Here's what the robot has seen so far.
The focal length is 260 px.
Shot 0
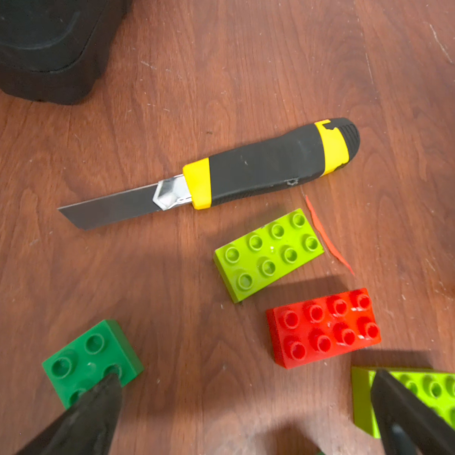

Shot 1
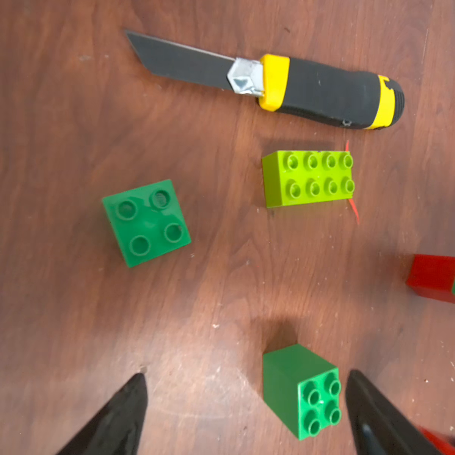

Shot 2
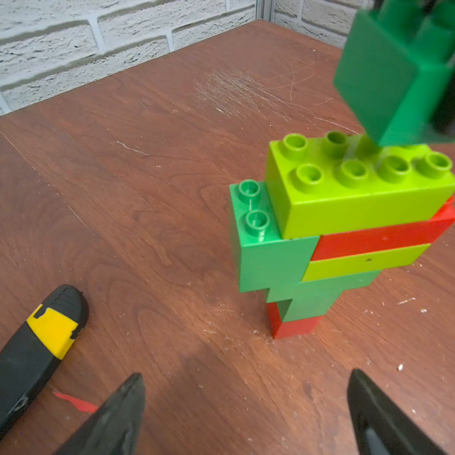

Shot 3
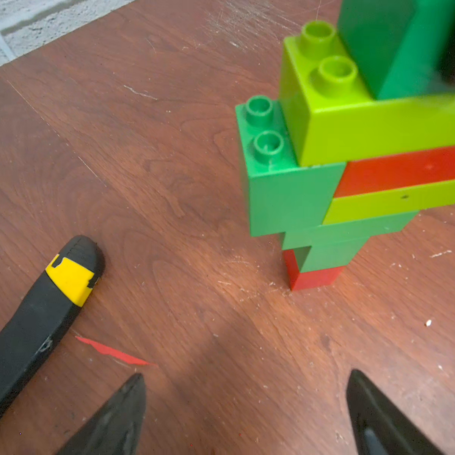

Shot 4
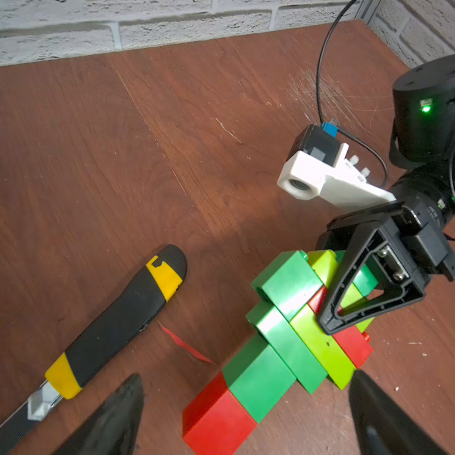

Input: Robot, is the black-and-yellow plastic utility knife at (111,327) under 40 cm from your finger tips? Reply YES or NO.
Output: YES
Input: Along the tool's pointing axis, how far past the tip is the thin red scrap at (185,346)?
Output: 10.8 cm
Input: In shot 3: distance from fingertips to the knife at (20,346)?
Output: 17.3 cm
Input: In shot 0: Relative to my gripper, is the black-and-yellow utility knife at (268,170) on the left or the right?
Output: Right
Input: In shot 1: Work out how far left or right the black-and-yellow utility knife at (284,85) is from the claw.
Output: 2.2 cm to the right
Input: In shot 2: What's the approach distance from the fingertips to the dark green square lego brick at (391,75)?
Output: 1.1 cm
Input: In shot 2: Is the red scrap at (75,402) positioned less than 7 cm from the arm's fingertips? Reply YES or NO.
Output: NO
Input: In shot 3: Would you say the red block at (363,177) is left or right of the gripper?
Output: Right
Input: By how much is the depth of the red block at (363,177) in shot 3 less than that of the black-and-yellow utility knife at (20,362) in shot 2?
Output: 9.7 cm
